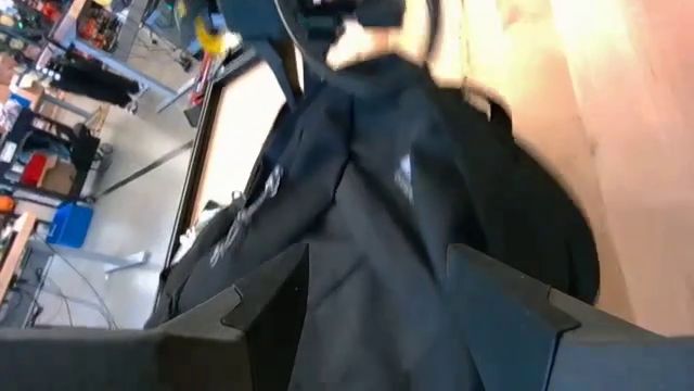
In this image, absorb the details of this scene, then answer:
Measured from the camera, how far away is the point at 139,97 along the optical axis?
142.18 inches

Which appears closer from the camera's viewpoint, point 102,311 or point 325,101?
point 325,101

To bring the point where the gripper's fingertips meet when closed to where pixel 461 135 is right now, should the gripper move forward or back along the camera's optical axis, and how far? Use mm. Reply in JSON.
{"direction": "forward", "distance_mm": 88}

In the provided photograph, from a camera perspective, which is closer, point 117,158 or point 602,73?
point 602,73

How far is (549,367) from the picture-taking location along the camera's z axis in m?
0.063

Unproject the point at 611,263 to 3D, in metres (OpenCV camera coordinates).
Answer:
(0.176, 0.044, 0.234)

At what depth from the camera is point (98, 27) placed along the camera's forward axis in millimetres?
2841

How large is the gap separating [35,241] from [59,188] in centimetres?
144.7

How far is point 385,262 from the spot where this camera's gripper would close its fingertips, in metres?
0.134

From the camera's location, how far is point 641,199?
0.236m

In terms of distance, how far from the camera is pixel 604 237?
0.791 ft

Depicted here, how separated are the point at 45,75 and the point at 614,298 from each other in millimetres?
4023

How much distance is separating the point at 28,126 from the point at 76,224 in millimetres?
1023

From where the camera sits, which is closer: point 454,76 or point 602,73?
point 602,73

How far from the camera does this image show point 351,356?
0.244m

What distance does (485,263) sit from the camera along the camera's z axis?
9.1 centimetres

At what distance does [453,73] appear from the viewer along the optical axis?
0.369 meters

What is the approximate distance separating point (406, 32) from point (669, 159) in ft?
1.011

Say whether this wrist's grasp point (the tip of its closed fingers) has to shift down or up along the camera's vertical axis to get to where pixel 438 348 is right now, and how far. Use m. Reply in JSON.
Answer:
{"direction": "down", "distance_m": 0.071}

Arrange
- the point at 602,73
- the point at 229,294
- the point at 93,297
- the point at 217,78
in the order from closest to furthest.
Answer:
the point at 229,294 < the point at 602,73 < the point at 217,78 < the point at 93,297

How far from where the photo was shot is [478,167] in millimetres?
192

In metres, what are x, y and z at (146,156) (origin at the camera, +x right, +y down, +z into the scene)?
(-1.824, -0.373, 3.142)

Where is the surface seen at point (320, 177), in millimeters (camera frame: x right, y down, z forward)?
(-25, -18, 302)

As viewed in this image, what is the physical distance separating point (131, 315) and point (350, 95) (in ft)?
8.652

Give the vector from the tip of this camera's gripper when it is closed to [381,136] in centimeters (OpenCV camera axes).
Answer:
(1.3, -6.5, 15.1)

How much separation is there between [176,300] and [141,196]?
2.987m

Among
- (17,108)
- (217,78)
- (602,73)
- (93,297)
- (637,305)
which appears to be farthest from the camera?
(17,108)
